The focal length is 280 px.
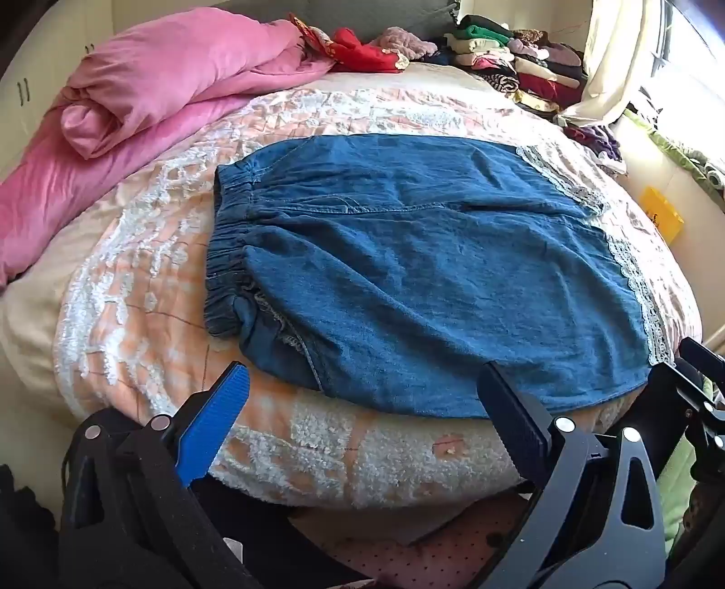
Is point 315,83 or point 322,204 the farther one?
point 315,83

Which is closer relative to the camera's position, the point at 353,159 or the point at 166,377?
the point at 166,377

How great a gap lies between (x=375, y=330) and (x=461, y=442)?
104 millimetres

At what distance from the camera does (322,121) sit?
40.6 centimetres

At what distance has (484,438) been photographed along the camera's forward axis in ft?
0.555

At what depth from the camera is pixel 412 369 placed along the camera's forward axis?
169mm

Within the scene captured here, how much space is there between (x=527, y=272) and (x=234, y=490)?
1.008 ft

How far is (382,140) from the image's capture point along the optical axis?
1.131 ft

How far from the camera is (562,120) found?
1.105 meters

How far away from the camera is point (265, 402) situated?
0.167 metres

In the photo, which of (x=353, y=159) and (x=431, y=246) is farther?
(x=353, y=159)

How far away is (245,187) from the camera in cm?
26.0

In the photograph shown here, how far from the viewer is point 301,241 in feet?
0.648

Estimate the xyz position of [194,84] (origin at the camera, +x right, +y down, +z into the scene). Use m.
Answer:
(-0.291, -0.357, 0.322)

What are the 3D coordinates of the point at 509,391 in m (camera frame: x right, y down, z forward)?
(0.052, 0.036, 0.083)

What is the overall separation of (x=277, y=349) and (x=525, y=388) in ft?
0.576

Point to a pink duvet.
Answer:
(150, 100)

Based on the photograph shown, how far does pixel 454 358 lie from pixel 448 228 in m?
0.118
